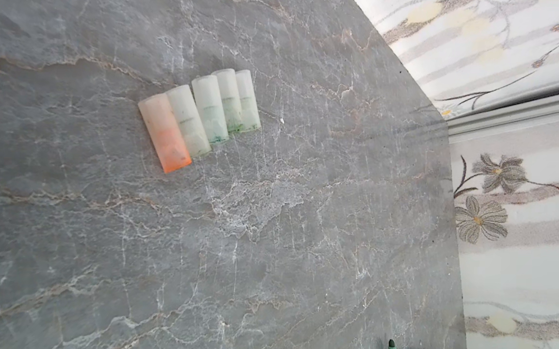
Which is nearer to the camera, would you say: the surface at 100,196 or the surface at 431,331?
the surface at 100,196
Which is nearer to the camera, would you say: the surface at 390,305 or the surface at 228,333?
the surface at 228,333
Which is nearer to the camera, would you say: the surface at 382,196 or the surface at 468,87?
the surface at 382,196
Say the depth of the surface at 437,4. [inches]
about 18.9 inches
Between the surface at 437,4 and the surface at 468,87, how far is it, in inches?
about 10.5 inches
